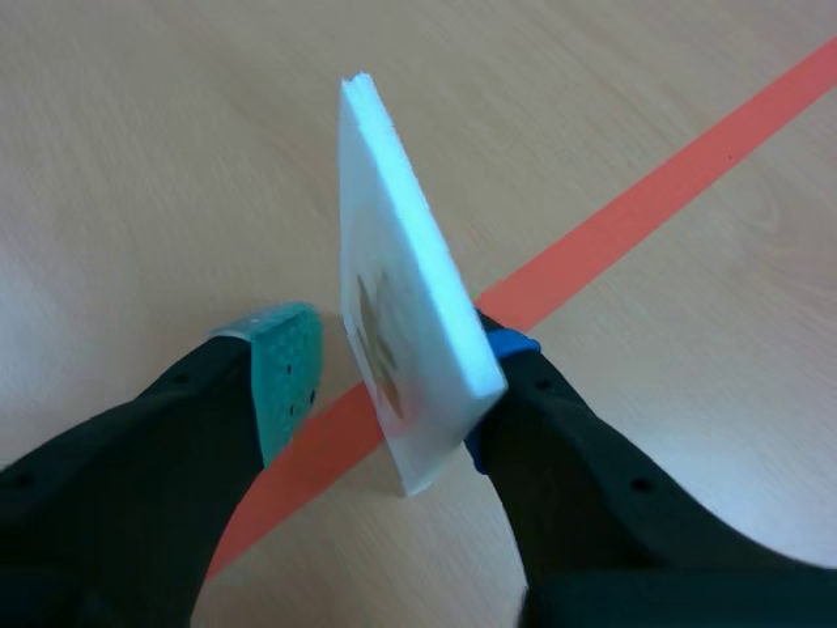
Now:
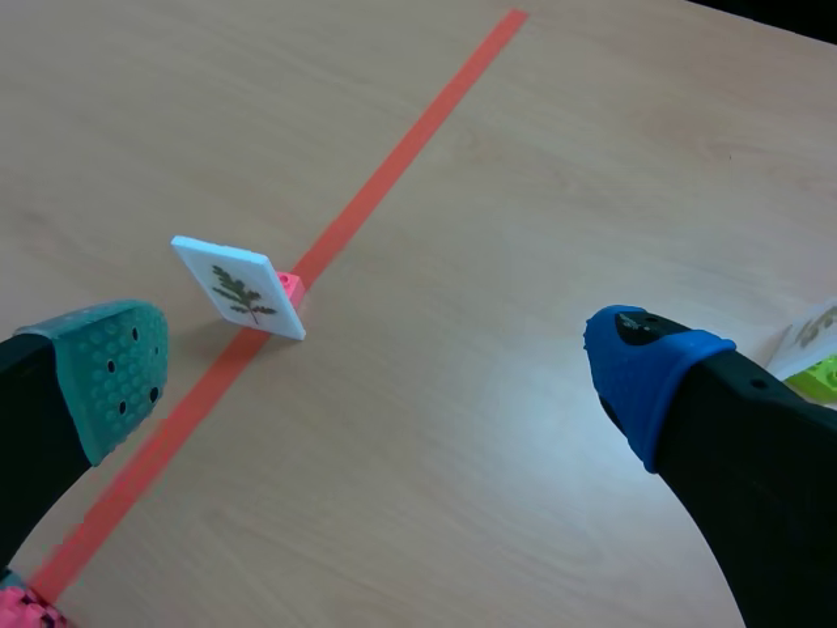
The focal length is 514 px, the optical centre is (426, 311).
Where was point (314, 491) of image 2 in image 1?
out of view
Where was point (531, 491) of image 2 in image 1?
out of view
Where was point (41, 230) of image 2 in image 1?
out of view
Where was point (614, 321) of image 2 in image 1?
on the gripper
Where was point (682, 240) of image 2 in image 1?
out of view
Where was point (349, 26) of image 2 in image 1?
out of view
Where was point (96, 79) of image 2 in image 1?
out of view
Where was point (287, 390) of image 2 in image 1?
out of view
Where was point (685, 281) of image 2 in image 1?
out of view
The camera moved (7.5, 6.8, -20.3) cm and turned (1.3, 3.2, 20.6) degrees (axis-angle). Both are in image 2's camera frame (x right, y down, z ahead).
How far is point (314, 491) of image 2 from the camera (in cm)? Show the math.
Same point in image 1: out of view, so can't triangulate
Estimated depth: about 31.8 cm
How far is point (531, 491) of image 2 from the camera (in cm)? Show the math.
Same point in image 1: out of view, so can't triangulate
Estimated depth: about 32.3 cm
